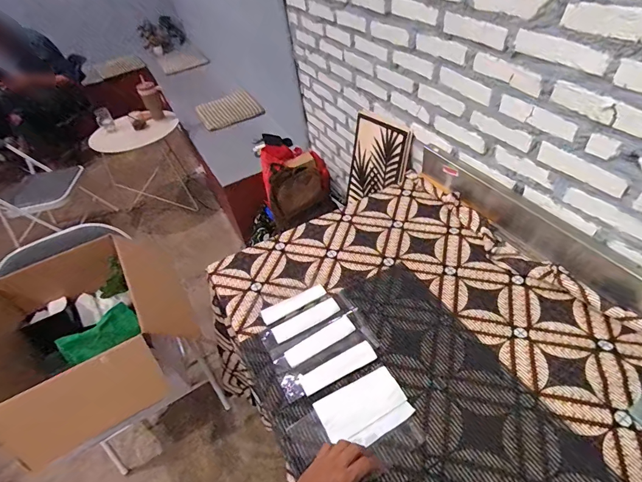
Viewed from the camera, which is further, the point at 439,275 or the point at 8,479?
the point at 8,479

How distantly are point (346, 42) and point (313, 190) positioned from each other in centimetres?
65.5

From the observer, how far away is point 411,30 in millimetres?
1086

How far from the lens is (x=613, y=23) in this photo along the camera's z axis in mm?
611

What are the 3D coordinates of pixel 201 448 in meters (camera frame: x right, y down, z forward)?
(-0.490, 0.868, 1.568)

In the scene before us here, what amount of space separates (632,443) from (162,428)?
163.7 cm

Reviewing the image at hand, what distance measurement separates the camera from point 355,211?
113.5 cm

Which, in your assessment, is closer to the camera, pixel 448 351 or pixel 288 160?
pixel 448 351

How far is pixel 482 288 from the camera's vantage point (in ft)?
2.792

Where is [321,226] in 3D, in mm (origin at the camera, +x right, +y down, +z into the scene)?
(5, -42, 1105)

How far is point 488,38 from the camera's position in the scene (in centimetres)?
84.8

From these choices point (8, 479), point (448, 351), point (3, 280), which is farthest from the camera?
point (8, 479)

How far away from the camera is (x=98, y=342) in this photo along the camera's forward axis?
126.9cm

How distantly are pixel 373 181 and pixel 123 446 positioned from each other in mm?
1513

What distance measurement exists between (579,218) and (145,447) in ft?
5.858

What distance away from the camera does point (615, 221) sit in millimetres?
741

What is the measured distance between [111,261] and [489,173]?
1.236m

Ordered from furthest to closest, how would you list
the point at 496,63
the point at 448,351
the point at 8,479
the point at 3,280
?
the point at 8,479, the point at 3,280, the point at 496,63, the point at 448,351

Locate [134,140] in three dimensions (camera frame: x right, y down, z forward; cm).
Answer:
(-122.6, -66.2, 259.9)

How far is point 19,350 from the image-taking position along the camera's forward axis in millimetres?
1398

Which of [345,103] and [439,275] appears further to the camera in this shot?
[345,103]

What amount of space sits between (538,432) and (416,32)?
103.9cm

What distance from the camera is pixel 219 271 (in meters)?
1.007
